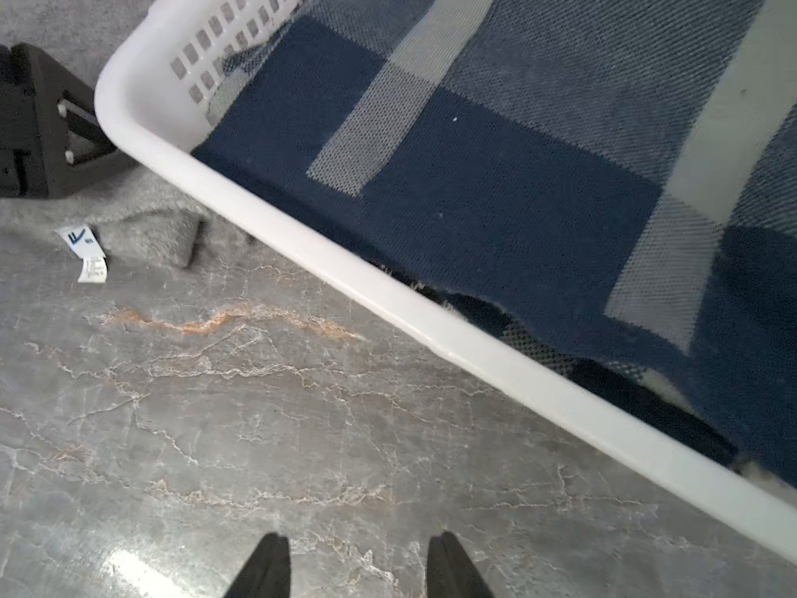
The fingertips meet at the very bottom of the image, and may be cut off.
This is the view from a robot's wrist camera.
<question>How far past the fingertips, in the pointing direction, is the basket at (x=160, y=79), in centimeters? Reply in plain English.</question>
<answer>Approximately 16.2 cm.</answer>
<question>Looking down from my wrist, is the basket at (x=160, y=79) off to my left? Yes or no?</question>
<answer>yes</answer>
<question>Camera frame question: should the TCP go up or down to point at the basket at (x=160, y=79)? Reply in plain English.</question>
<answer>Shift up, then it points at the basket at (x=160, y=79).</answer>
